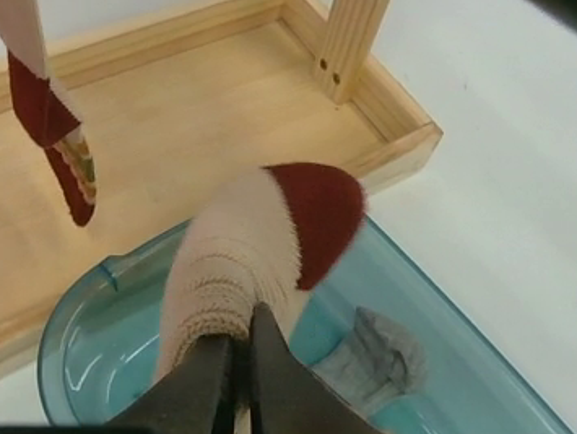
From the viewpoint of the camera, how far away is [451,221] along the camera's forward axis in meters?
0.58

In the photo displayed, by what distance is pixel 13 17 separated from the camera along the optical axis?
0.23 m

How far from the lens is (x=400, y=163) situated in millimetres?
554

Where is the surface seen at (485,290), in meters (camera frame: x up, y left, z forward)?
(-0.062, -0.165, 0.545)

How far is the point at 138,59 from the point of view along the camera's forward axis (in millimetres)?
593

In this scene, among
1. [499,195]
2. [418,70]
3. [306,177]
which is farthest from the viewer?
[418,70]

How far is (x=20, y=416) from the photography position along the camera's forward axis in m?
0.41

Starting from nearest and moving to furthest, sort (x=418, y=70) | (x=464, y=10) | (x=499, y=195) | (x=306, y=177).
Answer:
(x=306, y=177), (x=499, y=195), (x=418, y=70), (x=464, y=10)

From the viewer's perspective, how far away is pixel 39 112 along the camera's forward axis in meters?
0.25

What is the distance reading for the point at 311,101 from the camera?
61.7 centimetres

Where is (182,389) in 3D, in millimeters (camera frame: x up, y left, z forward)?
(-26, 16, 94)

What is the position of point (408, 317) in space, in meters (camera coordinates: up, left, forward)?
(-0.070, -0.083, 0.446)

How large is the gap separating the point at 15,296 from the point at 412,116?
0.36 metres

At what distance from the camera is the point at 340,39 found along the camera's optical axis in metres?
0.58

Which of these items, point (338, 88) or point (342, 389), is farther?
point (338, 88)

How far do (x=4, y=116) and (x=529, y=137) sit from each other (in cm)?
50.0

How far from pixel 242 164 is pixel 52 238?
0.569 ft

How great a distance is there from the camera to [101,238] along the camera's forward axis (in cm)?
49.5

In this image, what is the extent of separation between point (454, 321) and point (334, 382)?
3.71 inches

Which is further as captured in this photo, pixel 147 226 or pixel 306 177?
pixel 147 226

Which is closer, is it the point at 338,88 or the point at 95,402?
the point at 95,402

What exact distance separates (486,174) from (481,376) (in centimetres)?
25.3

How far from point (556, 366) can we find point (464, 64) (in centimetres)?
33.5
